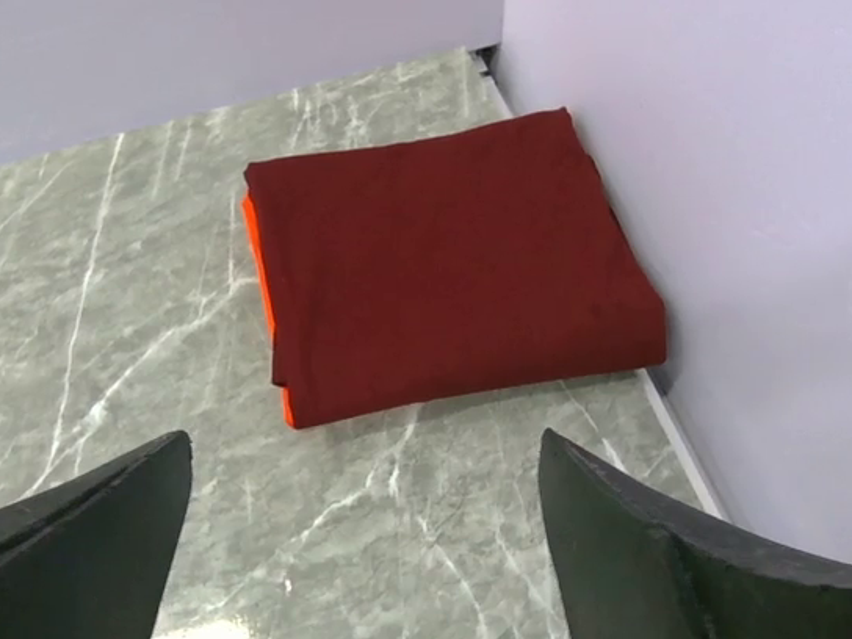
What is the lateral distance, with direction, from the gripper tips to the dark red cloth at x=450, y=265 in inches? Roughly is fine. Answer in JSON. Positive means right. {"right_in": 2}
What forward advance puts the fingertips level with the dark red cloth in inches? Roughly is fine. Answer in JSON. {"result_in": 10}
